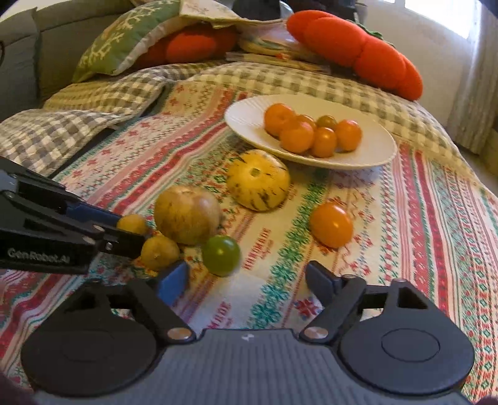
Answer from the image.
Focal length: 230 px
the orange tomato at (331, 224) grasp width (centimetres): 3.7
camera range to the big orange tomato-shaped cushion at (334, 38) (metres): 0.337
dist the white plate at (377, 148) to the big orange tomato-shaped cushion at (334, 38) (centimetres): 28.5
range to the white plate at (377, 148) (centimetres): 23.4
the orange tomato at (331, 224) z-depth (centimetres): 16.4
